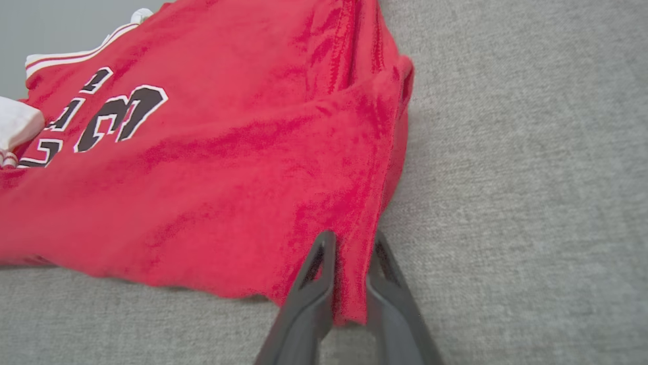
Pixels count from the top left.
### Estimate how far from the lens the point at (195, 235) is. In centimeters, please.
Around 11.9 cm

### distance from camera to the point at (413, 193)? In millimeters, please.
Around 103 mm

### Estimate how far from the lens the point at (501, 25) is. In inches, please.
Around 5.1 in

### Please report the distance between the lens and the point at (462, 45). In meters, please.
Around 0.132 m

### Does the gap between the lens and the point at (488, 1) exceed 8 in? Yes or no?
No

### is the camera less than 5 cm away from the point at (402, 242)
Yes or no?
No

